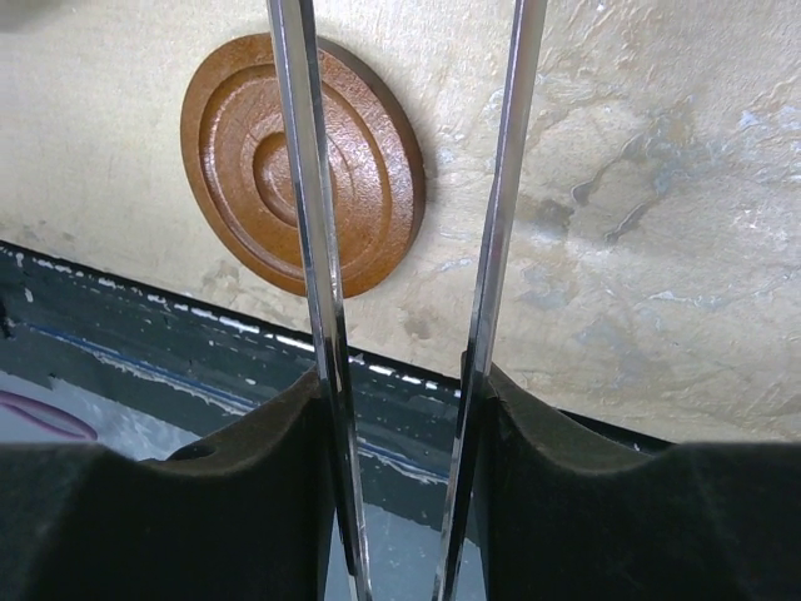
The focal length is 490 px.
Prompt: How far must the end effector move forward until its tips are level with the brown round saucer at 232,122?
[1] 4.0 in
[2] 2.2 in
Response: 1

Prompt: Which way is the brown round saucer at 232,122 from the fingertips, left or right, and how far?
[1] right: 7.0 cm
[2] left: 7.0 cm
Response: 2

